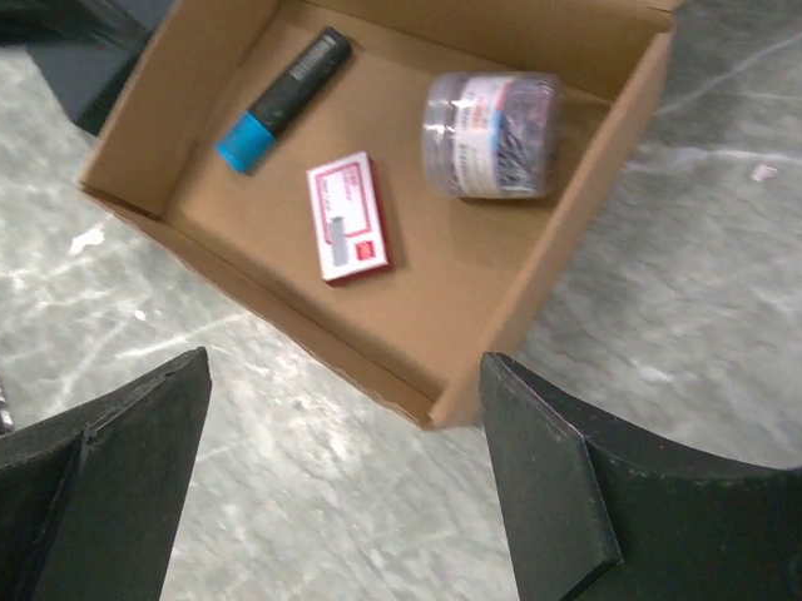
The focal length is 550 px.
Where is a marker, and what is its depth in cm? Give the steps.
Position in the image: (257, 130)
Edges: (228, 163), (340, 35)
Span in the image = sqrt((340 - 228)**2 + (163 - 35)**2) = 170 px
Real span ~ 10.4 cm
Depth = focal length * real span / span in the image = 550 * 10.4 / 170 = 33.6 cm
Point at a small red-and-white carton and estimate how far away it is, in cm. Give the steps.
Position in the image: (346, 209)
Edges: (315, 224), (379, 211)
Span in the image = sqrt((379 - 315)**2 + (224 - 211)**2) = 65 px
Real span ~ 3.8 cm
Depth = focal length * real span / span in the image = 550 * 3.8 / 65 = 32.2 cm
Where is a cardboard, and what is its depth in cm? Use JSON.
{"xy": [401, 328], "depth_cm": 29.1}
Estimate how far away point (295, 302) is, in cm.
31.9
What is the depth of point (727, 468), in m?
0.068
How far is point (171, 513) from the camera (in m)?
0.119
